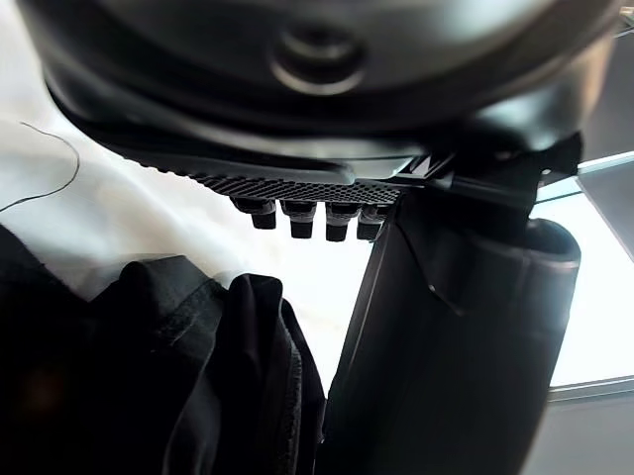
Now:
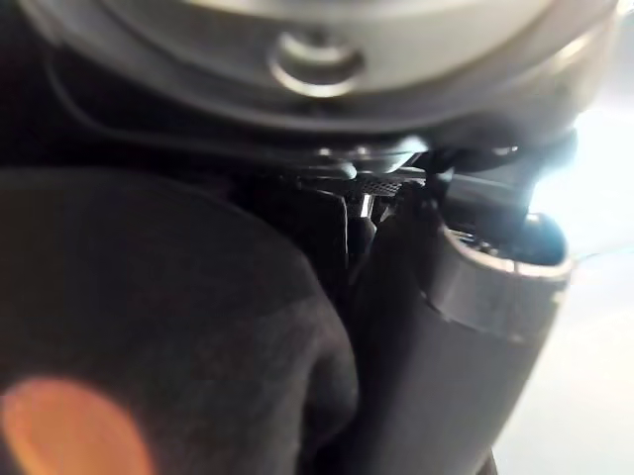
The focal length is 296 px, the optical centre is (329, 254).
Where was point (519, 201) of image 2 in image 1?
moved
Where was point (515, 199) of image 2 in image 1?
moved
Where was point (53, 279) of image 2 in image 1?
out of view
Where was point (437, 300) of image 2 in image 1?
moved
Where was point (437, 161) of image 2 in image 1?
on the gripper
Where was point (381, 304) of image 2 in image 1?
on the gripper
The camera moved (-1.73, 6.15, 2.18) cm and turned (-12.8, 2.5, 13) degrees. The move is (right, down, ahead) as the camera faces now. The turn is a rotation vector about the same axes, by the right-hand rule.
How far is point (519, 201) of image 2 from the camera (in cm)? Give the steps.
Match in image 1: it moved, so can't triangulate
Depth: about 6.1 cm
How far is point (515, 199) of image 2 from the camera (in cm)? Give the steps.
Match in image 1: it moved, so can't triangulate
Depth: about 6.1 cm
